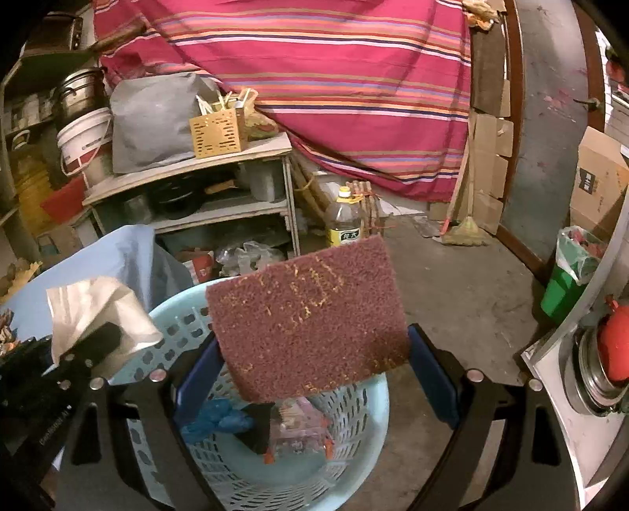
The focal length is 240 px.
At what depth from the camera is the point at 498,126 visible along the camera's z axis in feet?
2.98

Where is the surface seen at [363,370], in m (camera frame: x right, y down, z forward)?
(0.021, 0.051, 0.099)

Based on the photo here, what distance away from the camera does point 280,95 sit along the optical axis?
804 mm

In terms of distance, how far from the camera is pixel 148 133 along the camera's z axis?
0.58 meters

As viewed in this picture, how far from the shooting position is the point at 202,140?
595 millimetres

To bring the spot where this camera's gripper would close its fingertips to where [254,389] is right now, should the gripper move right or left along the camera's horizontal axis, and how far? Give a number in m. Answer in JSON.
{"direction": "left", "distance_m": 0.029}

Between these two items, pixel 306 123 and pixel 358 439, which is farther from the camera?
pixel 306 123

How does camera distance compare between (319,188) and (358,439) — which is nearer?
(358,439)

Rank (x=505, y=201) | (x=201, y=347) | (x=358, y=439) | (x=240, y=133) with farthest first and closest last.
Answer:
(x=505, y=201)
(x=240, y=133)
(x=358, y=439)
(x=201, y=347)

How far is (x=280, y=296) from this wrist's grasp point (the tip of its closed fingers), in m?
0.04

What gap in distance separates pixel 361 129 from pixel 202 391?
109.6cm

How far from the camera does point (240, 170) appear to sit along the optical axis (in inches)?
31.89

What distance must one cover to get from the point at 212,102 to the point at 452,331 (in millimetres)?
1168

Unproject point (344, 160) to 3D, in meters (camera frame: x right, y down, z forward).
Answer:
(0.135, -0.456, 1.060)

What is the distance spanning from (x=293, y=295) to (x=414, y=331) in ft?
0.19

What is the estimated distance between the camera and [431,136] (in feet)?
3.32

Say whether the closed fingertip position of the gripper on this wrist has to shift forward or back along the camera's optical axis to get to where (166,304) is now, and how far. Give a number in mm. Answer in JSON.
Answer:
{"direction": "forward", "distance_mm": 94}

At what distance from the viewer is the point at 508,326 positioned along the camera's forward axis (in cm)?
72.1

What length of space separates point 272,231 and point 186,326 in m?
0.81

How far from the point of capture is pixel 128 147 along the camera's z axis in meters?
0.66

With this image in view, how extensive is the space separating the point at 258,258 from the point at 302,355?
2.820 feet

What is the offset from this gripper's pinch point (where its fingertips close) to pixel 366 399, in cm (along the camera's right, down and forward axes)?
(4.1, 8.0, 4.3)

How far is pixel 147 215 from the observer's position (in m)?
0.76

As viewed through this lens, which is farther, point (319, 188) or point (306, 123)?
point (319, 188)

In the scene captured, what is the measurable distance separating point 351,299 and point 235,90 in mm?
1009

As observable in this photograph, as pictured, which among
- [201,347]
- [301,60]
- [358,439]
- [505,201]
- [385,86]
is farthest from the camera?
[505,201]

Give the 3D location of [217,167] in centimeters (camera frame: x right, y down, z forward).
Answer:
(-37.0, -34.4, 81.9)
